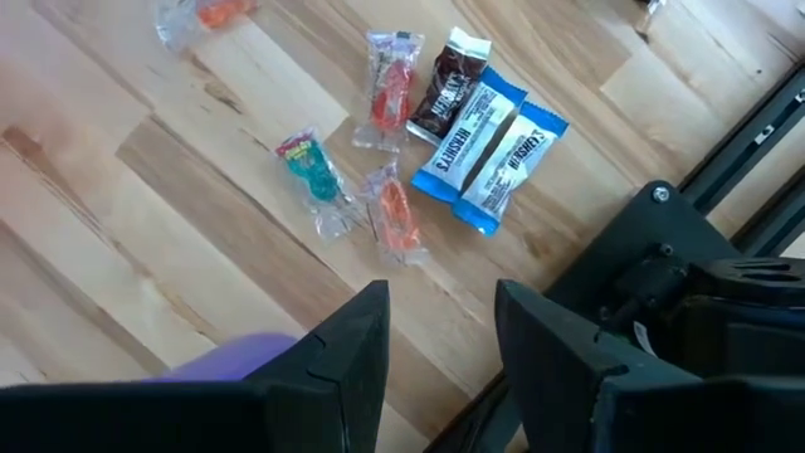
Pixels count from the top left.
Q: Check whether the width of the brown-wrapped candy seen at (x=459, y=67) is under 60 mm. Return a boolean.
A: True
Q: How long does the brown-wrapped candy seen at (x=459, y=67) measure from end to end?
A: That's around 0.073 m.
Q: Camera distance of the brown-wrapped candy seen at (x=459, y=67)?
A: Depth: 0.267 m.
